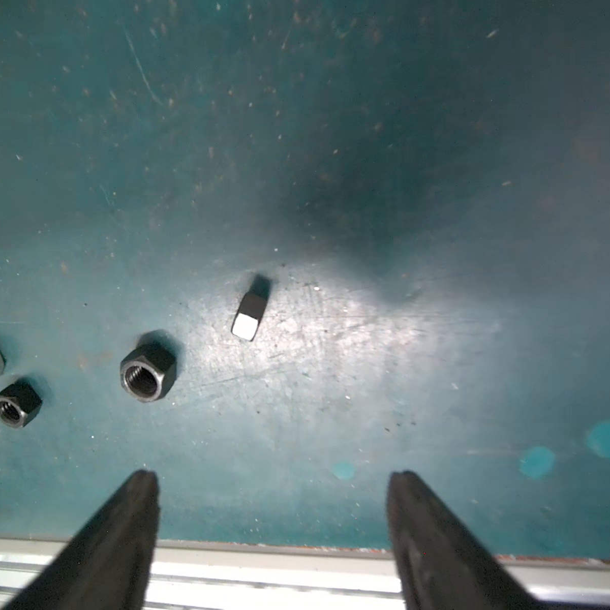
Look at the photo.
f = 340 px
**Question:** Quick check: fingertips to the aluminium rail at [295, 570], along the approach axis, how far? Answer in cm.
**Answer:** 5.3 centimetres

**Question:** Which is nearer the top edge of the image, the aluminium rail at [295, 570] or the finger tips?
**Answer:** the finger tips

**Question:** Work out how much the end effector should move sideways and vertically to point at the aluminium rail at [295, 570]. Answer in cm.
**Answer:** 1.8 centimetres to the right; 13.9 centimetres down

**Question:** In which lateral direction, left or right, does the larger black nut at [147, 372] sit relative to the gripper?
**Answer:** left

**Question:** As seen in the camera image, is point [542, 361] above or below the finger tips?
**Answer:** above

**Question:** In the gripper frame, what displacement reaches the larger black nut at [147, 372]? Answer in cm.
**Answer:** 6.0 centimetres to the left; 2.0 centimetres down; 7.6 centimetres forward

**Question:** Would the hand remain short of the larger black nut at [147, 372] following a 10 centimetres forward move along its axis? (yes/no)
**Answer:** no

